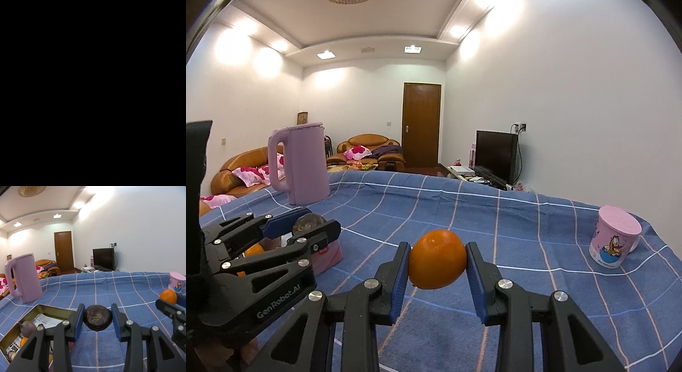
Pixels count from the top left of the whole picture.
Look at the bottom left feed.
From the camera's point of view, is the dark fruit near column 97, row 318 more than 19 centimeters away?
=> no
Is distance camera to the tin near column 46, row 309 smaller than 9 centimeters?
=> no
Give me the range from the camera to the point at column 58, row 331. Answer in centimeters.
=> Approximately 6.2 centimeters.
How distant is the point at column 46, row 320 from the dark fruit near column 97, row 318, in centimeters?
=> The distance is about 20.2 centimeters.
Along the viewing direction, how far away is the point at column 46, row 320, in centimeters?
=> About 21.3 centimeters.
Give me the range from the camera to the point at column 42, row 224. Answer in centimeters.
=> It's 307.0 centimeters away.
